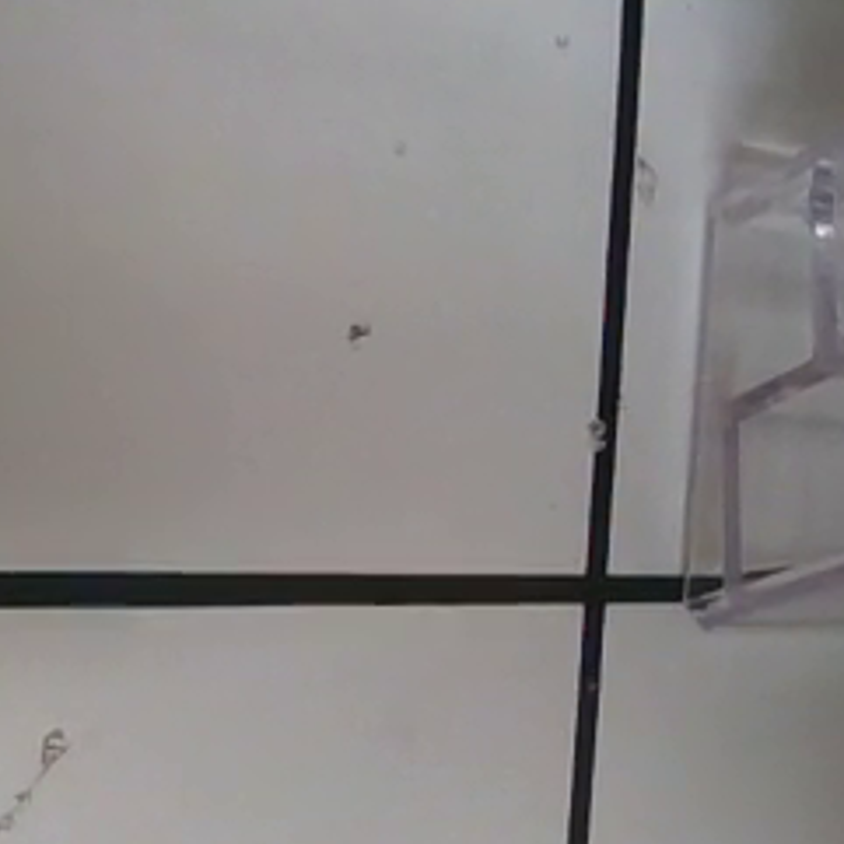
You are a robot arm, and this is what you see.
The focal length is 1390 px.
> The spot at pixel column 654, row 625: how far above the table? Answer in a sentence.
It's 0.0 cm up.
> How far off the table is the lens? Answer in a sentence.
It's 14.2 cm up.
